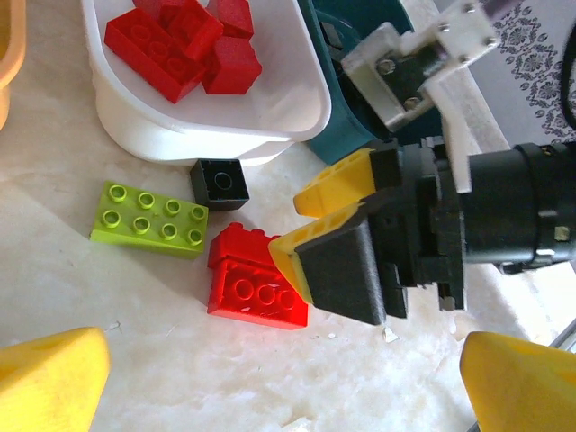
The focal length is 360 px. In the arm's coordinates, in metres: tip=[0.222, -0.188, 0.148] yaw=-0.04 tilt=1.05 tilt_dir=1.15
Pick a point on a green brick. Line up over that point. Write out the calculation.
Green brick: pixel (135, 218)
Where the gripper would land: (150, 375)
Error right in the picture: about -0.028 m
Error up in the picture: about 0.081 m
Picture right, in the arm's axes = (cos(yaw), sin(yaw)) = (cos(-0.04), sin(-0.04)) = (0.999, -0.040)
Picture up, in the arm's axes = (-sin(yaw), cos(yaw)) = (0.040, 0.999)
Move = error right * picture right + error up * picture up = -0.028 * (0.999, -0.040) + 0.081 * (0.040, 0.999) = (-0.025, 0.082) m
New position = tip + move = (0.222, -0.188) + (-0.025, 0.082) = (0.197, -0.106) m
Length of the move = sqrt((-0.025)^2 + 0.082^2) = 0.086 m
Already lined up (within 0.02 m)? 0.086 >= 0.02, so no
